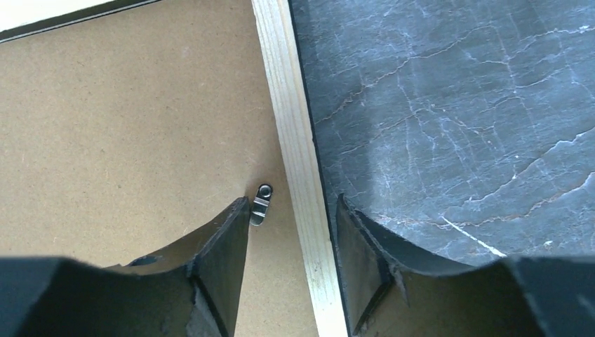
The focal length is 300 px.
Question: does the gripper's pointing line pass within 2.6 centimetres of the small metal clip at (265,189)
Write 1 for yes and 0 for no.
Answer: 1

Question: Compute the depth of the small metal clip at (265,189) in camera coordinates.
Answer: 15.6 centimetres.

